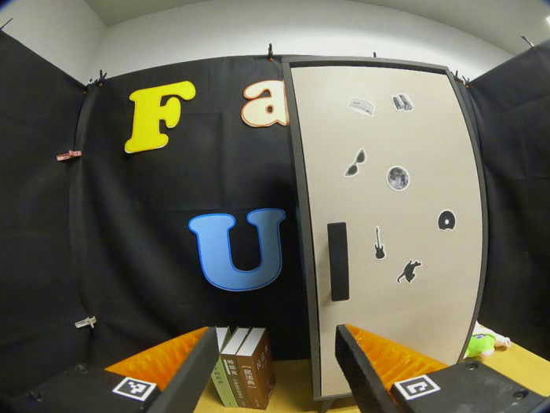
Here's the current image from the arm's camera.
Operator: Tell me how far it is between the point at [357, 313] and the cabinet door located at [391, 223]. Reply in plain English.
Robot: In the real scene, the point at [357, 313] and the cabinet door located at [391, 223] are separated by 189 millimetres, point to point.
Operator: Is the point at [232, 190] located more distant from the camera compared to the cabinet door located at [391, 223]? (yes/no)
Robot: Yes
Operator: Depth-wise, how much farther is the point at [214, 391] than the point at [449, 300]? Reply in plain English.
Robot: The point at [214, 391] is more remote from the camera than the point at [449, 300] by 200 millimetres.
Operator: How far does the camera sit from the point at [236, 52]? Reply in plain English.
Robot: The distance from the camera to the point at [236, 52] is 860 millimetres.
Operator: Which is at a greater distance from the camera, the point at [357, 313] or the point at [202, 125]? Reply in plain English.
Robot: Of the two, the point at [357, 313] and the point at [202, 125], the farther is the point at [202, 125].
